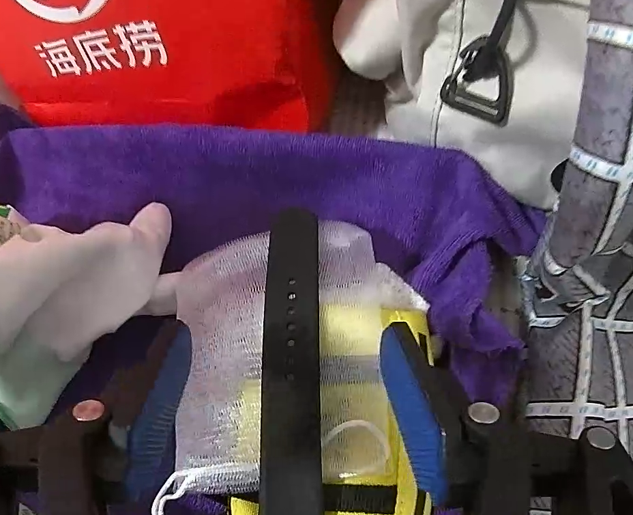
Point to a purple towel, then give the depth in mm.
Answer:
[244,175], 222 mm

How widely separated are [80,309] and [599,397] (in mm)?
222

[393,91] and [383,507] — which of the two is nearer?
[383,507]

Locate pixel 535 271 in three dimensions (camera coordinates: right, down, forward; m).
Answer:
(0.099, 0.008, 0.173)

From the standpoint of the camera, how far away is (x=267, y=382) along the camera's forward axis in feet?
0.466

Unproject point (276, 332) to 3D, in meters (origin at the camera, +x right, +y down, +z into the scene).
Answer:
(-0.014, 0.027, 0.151)

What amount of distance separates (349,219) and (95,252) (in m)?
0.120

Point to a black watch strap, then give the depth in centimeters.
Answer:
(288, 373), 14.3 centimeters

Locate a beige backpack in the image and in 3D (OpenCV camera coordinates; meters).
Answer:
(483, 31), at (0.075, -0.096, 0.155)

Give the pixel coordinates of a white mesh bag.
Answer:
[224, 352]

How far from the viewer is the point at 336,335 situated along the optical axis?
145 millimetres

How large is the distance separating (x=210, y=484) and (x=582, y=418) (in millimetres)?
137

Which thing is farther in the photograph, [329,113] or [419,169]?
[329,113]

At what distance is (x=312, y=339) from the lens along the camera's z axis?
0.482 ft

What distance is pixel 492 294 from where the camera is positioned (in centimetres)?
19.0

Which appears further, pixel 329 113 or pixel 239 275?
pixel 329 113

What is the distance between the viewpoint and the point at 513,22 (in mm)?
144

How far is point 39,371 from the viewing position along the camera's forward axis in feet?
0.566

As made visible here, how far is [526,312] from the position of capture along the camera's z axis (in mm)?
182

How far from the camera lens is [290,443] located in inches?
5.18

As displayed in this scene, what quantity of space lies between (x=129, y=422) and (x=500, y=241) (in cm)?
15.8
